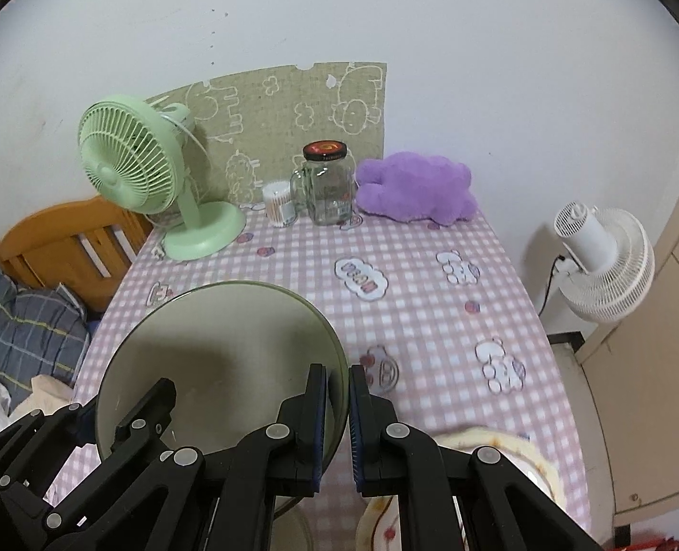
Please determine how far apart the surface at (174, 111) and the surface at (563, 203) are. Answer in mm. 881
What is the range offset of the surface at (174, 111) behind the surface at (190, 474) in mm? 327
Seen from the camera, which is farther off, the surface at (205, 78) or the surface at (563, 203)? surface at (563, 203)
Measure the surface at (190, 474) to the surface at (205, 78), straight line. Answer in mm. 586
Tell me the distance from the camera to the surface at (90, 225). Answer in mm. 567
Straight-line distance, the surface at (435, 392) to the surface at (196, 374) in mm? 257
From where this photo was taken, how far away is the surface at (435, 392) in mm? 301
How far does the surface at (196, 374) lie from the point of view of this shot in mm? 147
